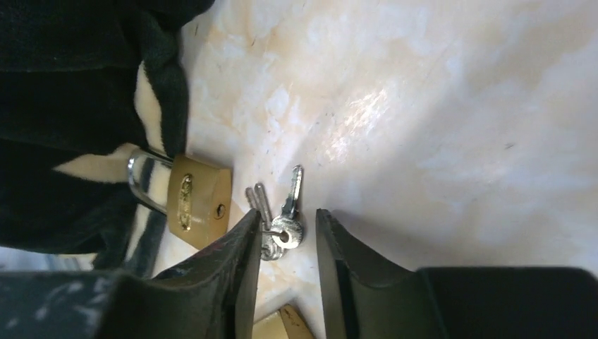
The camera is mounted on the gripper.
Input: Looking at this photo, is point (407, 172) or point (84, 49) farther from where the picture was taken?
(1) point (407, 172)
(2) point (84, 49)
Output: 2
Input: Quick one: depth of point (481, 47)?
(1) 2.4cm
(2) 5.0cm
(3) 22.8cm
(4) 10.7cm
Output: 4
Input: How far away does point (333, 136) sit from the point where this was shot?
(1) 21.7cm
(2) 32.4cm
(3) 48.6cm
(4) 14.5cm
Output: 4
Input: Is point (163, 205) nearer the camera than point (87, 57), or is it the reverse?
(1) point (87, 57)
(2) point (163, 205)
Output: 1
